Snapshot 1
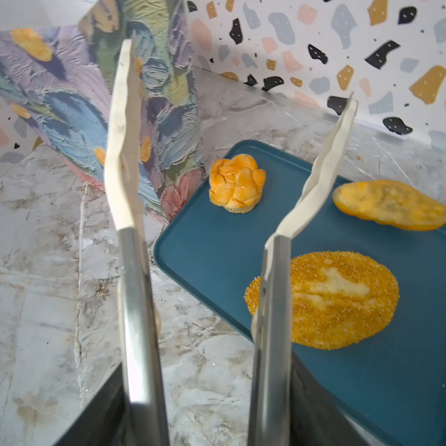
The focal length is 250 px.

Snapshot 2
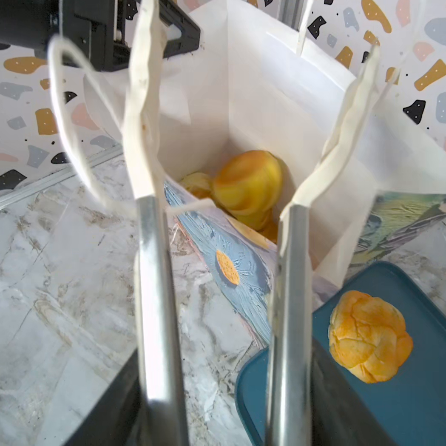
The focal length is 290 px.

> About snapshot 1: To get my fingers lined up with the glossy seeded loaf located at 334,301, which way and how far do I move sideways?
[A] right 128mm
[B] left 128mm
[A] right 128mm
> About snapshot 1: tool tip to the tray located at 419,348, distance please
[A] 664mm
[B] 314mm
[B] 314mm
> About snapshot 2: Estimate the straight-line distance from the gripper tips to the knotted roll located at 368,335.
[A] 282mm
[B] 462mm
[A] 282mm
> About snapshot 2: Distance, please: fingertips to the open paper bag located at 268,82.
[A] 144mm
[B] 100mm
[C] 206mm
[C] 206mm
